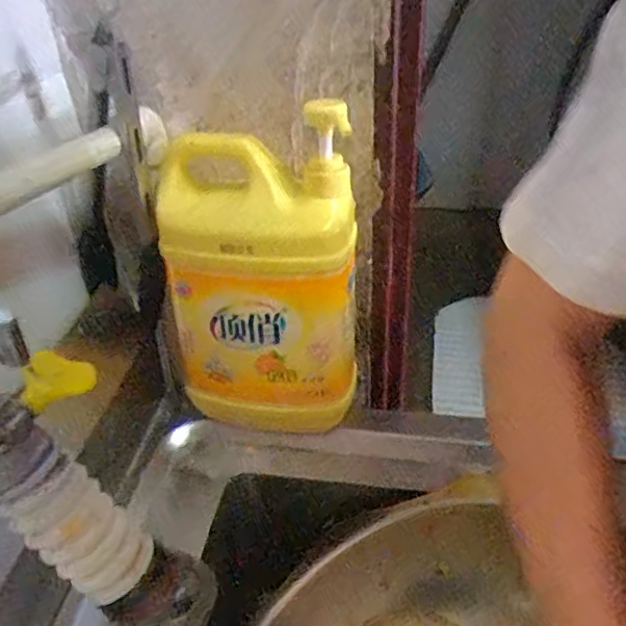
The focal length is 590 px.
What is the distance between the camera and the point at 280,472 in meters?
0.496

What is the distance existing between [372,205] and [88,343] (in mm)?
249

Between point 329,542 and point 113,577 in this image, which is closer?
point 113,577

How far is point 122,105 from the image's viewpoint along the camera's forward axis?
1.323ft

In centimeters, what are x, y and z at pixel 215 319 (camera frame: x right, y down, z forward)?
(-7.3, 0.5, 44.3)

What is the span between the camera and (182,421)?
0.535m

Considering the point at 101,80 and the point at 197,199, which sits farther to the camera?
the point at 197,199

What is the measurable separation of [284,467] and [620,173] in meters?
0.350

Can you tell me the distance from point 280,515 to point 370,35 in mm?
370

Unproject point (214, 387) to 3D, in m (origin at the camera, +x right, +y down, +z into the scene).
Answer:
(-0.080, 0.061, 0.484)

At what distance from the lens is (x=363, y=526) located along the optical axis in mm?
484

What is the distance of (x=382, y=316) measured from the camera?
54.5cm

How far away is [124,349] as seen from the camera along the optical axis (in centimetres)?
48.5

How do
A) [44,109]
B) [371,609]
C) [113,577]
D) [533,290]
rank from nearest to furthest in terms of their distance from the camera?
1. [113,577]
2. [533,290]
3. [44,109]
4. [371,609]

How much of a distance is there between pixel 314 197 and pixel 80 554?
27.1 centimetres

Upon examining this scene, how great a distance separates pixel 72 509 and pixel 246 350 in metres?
0.262

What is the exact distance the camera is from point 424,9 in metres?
0.389

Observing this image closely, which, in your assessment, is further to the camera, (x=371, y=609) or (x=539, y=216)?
(x=371, y=609)

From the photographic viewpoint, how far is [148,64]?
40.4 centimetres

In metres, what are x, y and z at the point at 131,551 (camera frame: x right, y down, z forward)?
(-0.065, 0.085, 0.211)

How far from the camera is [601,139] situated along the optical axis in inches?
9.75

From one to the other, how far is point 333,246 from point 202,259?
3.69 inches

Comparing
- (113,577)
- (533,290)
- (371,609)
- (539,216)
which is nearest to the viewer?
(113,577)
